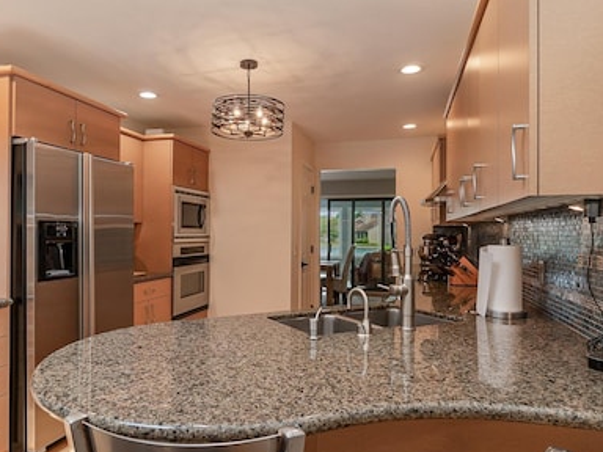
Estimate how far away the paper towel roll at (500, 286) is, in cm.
192.3
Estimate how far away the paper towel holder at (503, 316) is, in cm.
190.2
